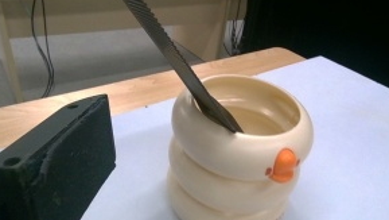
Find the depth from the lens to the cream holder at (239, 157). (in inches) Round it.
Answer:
roughly 7 in
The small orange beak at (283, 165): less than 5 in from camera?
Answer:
no
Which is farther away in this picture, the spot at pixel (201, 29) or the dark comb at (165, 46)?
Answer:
the spot at pixel (201, 29)
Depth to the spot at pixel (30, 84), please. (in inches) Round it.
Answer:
roughly 65 in
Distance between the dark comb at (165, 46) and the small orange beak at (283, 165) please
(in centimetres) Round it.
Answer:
roughly 10 cm
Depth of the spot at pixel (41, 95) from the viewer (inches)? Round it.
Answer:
roughly 62 in
